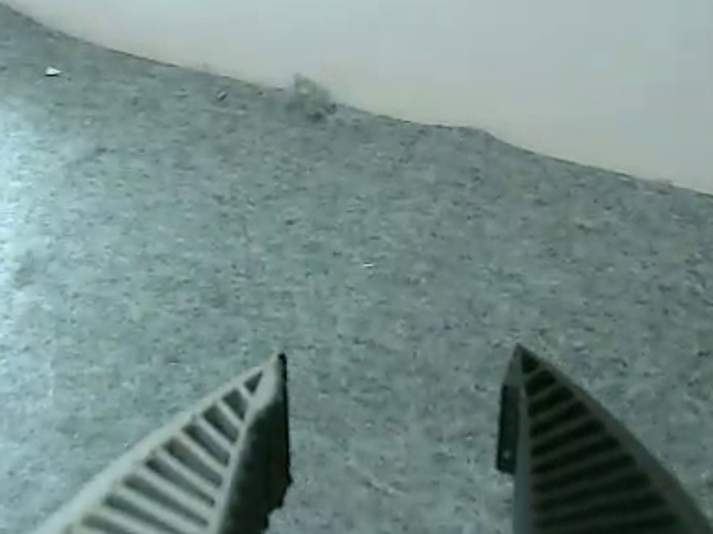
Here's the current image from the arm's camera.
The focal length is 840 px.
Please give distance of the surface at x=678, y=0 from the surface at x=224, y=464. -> around 0.451 meters
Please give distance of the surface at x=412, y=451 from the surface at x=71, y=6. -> around 0.399 meters
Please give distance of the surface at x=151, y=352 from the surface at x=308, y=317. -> around 0.072 meters
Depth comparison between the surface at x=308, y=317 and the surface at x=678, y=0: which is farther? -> the surface at x=678, y=0
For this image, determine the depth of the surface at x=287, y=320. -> around 0.392 meters
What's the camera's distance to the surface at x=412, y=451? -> around 0.350 meters
